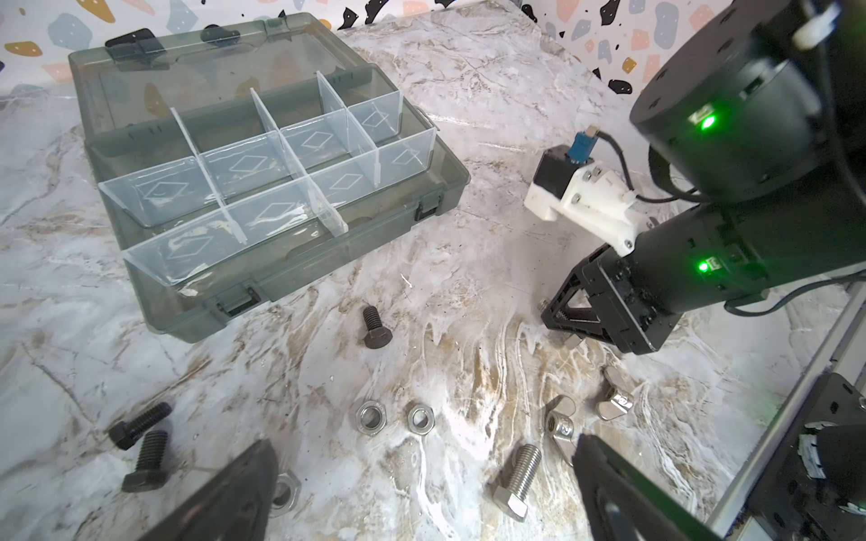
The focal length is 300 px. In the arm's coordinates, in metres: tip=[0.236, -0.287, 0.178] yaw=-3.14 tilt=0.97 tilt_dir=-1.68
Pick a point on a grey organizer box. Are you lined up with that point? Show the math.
Grey organizer box: at (266, 167)
Going straight down, the gripper lands at: (394, 455)
Gap right in the image ≈ -0.146 m
Gap up in the image ≈ 0.243 m
Image right, in the arm's axes = (cos(yaw), sin(yaw)) = (cos(-3.14), sin(-3.14)) = (-1.000, -0.002)
Image up, in the arm's axes = (-sin(yaw), cos(yaw)) = (0.002, -1.000)
Move = gap right × image right + gap up × image up = -0.146 × (-1.000, -0.002) + 0.243 × (0.002, -1.000) = (0.146, -0.243) m
Target = tip + move = (0.236, -0.287) + (0.146, -0.243) = (0.382, -0.530) m
Length of the move = √(0.146² + (-0.243)²) = 0.283 m
Lined up (within 0.02 m)? 0.283 ≥ 0.02, so no
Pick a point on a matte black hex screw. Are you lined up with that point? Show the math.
Matte black hex screw: at (149, 478)
Going straight down, the gripper lands at: (394, 455)
Gap right in the image ≈ -0.161 m
Gap up in the image ≈ -0.014 m
Image right, in the arm's axes = (cos(yaw), sin(yaw)) = (cos(-3.14), sin(-3.14)) = (-1.000, -0.002)
Image up, in the arm's axes = (-sin(yaw), cos(yaw)) = (0.002, -1.000)
Move = gap right × image right + gap up × image up = -0.161 × (-1.000, -0.002) + (-0.014) × (0.002, -1.000) = (0.161, 0.014) m
Target = tip + move = (0.236, -0.287) + (0.161, 0.014) = (0.397, -0.273) m
Length of the move = √(0.161² + 0.014²) = 0.162 m
Lined up (within 0.02 m)? 0.162 ≥ 0.02, so no
